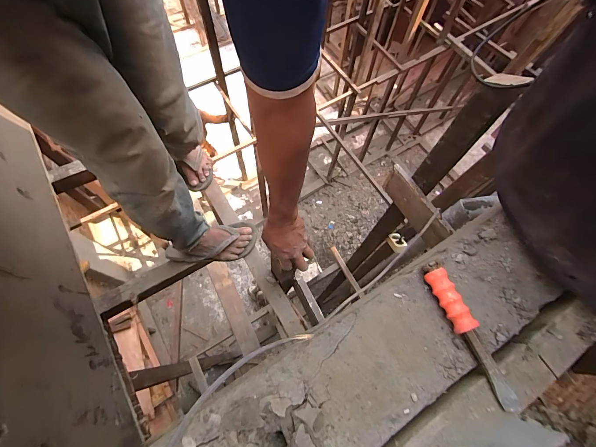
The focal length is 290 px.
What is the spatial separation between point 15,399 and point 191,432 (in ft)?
1.025

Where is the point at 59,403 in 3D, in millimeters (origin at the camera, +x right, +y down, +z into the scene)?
(-425, 321, 530)

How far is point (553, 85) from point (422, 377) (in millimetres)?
409

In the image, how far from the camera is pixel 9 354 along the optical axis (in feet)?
1.594

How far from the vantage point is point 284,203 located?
497mm

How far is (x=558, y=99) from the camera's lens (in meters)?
0.352

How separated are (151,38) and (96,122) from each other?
0.590ft

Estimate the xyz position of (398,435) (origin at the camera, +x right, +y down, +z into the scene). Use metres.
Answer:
(0.128, 0.270, 0.377)

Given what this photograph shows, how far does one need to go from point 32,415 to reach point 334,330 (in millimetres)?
496

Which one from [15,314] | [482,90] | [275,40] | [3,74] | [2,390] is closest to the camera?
[275,40]

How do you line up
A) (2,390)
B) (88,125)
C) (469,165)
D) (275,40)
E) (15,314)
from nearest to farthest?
(275,40) < (88,125) < (2,390) < (15,314) < (469,165)

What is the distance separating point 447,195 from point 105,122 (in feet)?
5.427

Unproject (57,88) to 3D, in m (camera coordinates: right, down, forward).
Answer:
(-0.302, -0.170, 0.368)

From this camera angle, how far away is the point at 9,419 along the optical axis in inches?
17.02

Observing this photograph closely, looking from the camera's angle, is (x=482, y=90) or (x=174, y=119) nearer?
(x=174, y=119)

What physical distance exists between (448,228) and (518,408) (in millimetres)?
626

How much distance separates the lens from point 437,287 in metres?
0.422

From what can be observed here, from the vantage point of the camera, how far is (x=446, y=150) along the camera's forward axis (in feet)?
2.623

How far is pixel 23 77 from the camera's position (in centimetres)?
34.3

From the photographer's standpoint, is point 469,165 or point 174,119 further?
point 469,165

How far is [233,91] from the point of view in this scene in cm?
258.6

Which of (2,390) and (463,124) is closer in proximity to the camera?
(2,390)

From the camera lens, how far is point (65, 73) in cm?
37.0
